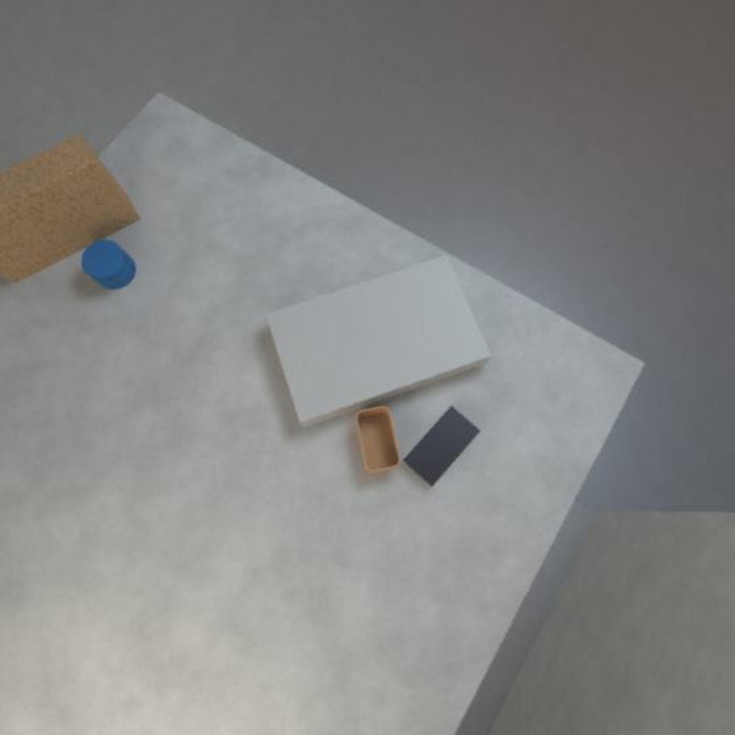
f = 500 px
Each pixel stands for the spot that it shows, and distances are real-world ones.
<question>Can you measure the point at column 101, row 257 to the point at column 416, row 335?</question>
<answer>404 mm</answer>
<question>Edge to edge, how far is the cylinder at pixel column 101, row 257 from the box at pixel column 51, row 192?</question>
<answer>28 mm</answer>
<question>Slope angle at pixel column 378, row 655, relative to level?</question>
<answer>0°</answer>
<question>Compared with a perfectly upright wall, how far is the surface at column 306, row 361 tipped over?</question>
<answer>90°</answer>
